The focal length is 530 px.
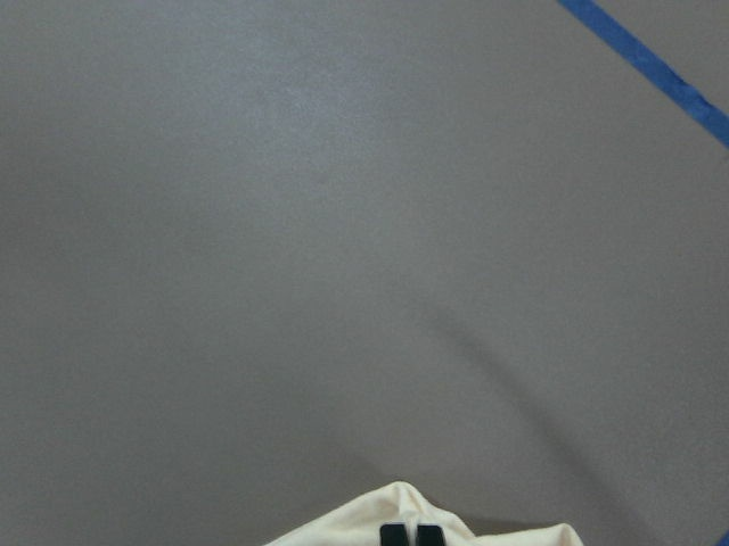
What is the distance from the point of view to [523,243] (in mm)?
210

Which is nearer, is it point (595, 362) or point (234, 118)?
point (595, 362)

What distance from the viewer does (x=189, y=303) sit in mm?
217

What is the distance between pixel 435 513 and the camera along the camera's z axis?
19.4cm

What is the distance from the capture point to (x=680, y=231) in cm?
20.7

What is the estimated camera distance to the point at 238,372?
211mm

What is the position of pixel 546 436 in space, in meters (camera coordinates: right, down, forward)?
(0.068, 0.063, 0.200)

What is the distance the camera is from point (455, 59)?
222 mm

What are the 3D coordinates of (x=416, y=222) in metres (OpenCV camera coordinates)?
(0.021, -0.020, 0.215)

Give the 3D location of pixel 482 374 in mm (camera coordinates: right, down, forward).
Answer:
(45, 40, 204)

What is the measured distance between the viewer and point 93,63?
23.4 cm

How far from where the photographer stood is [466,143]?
0.217 m

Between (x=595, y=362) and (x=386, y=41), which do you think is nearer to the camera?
(x=595, y=362)

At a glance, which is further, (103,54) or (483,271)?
(103,54)

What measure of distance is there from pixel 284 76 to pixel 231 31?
3.3 centimetres

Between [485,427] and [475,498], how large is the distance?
27mm

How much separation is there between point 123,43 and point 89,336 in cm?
13.0

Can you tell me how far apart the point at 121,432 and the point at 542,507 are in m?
0.166

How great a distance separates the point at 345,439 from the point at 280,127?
13.1cm

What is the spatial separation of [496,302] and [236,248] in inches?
4.25

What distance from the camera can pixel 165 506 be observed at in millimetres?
206
